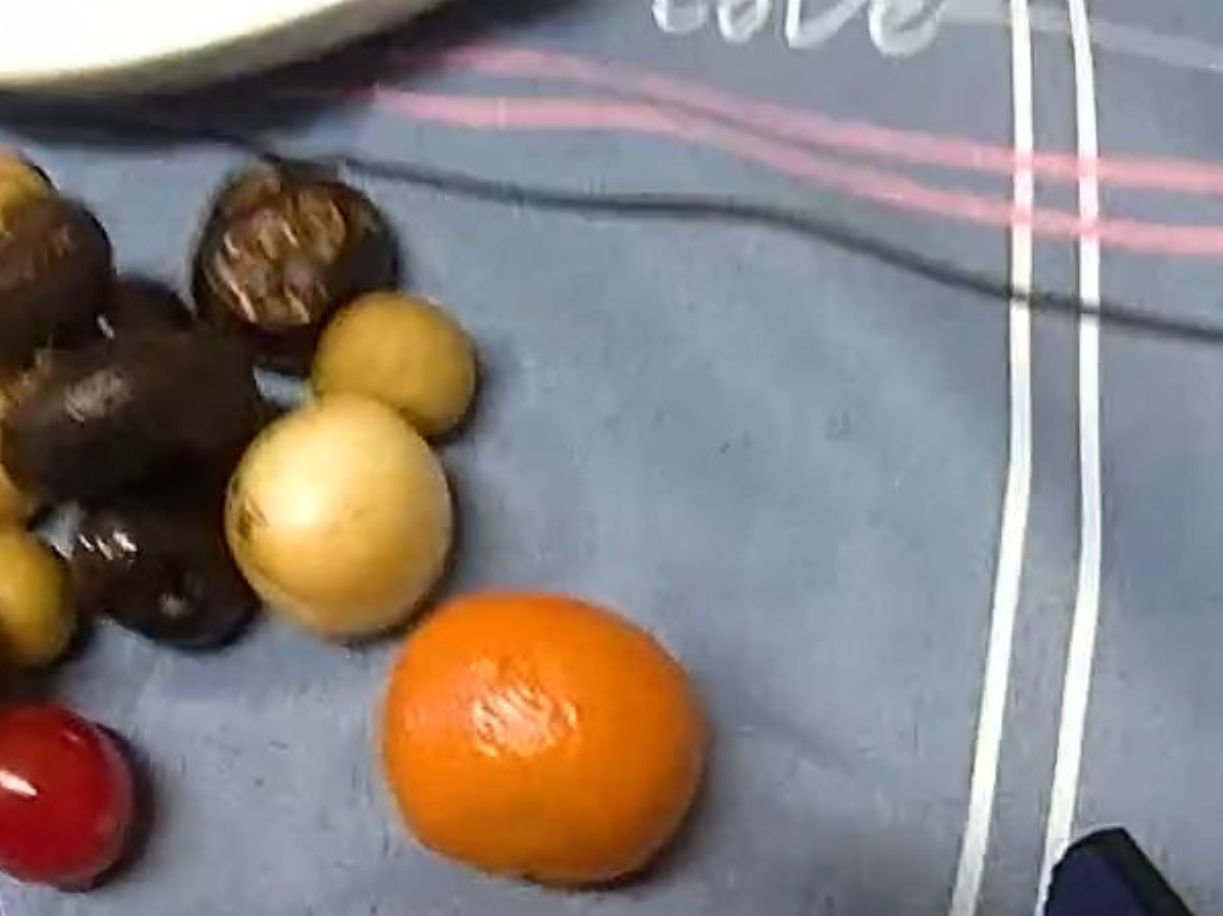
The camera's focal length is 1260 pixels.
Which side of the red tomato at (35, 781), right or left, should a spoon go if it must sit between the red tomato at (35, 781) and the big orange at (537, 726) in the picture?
right
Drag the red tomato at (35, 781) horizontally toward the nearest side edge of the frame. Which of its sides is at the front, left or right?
left
